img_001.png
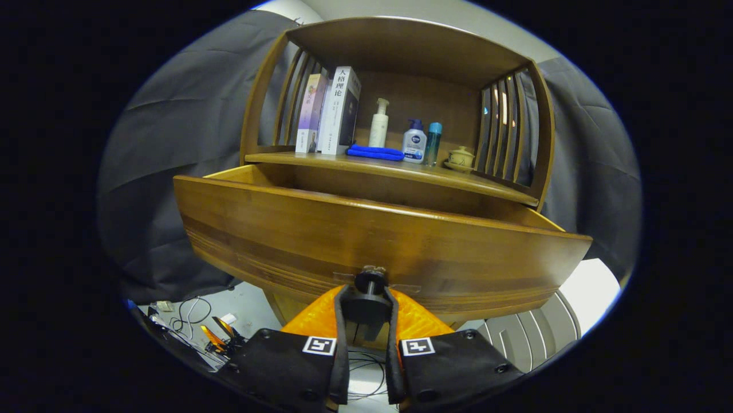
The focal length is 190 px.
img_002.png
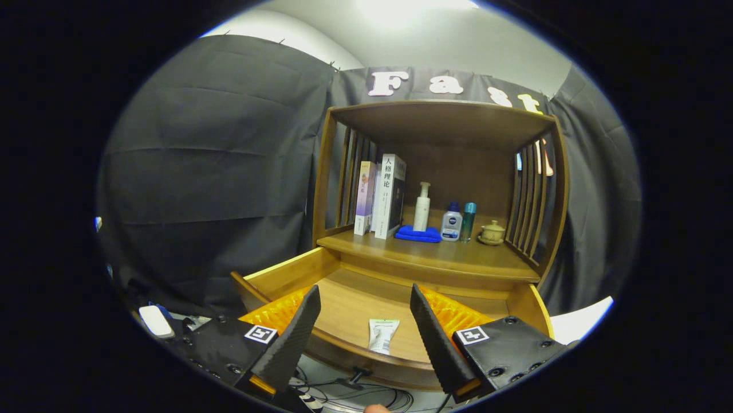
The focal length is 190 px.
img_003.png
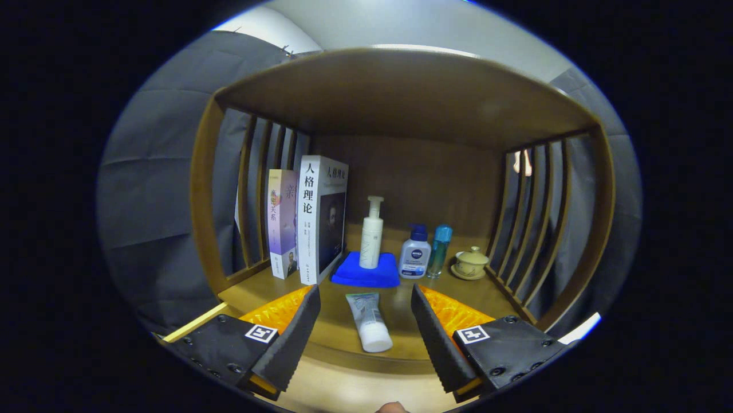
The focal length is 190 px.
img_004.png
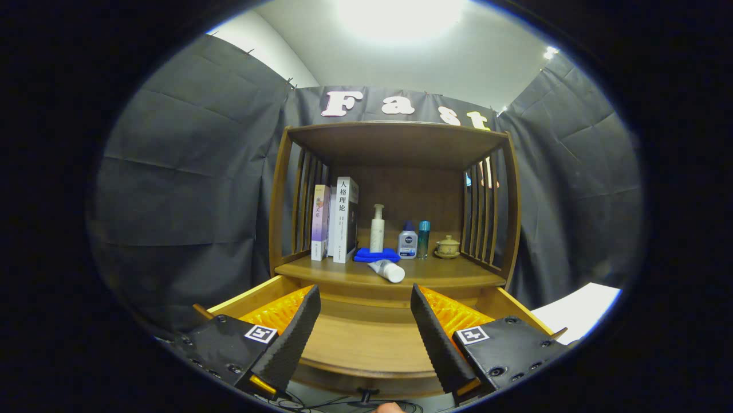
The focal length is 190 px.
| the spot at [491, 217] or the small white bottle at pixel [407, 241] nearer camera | The spot at [491, 217] |
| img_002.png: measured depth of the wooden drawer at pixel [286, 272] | 35 centimetres |
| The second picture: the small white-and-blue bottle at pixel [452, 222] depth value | 54 centimetres |
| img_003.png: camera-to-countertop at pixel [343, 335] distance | 21 centimetres |
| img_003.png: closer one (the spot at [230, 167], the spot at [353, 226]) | The spot at [353, 226] |
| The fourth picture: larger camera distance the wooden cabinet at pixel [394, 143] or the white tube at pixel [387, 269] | The wooden cabinet |
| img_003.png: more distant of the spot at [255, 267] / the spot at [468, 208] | The spot at [468, 208] |
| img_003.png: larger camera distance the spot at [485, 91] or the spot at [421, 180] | The spot at [421, 180] |
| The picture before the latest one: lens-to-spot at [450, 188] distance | 44 centimetres |
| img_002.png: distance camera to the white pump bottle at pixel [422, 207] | 58 centimetres |
